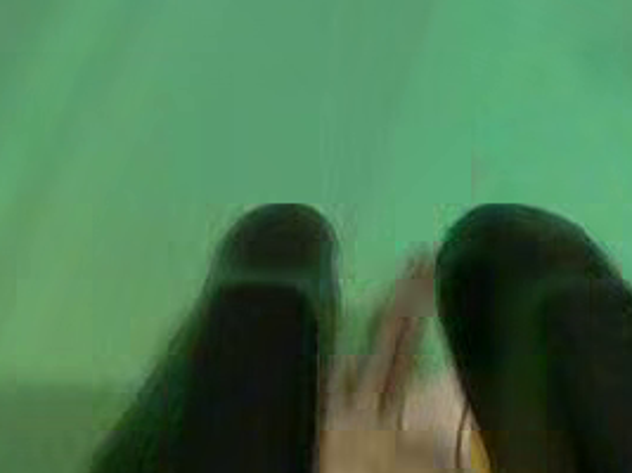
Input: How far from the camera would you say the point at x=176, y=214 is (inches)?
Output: I'd say 6.3 inches.
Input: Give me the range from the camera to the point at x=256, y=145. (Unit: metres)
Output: Approximately 0.169 metres.
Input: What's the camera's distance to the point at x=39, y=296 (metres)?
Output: Estimated at 0.148 metres.
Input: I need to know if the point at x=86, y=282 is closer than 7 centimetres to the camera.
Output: no
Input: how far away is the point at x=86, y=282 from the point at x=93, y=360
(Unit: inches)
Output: Around 0.5 inches, point to point.
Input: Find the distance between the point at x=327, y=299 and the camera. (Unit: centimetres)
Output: Its depth is about 8.8 centimetres.
